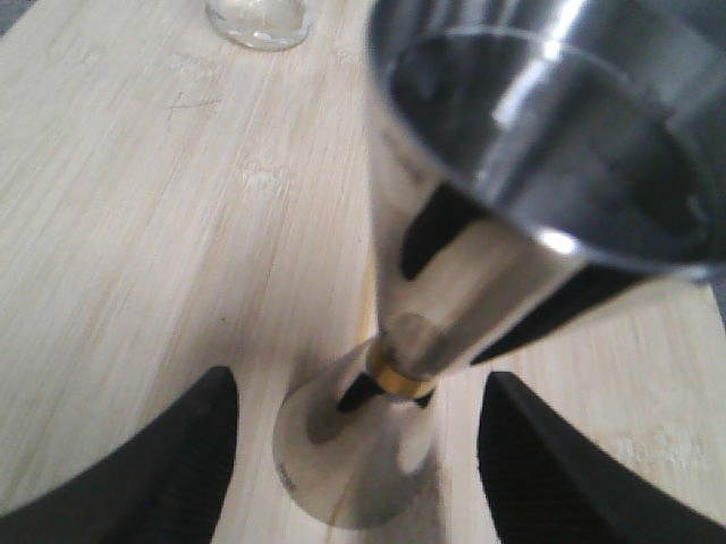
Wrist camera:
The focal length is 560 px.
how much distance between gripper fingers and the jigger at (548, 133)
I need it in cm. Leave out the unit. 6.6
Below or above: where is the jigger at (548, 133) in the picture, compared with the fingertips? above
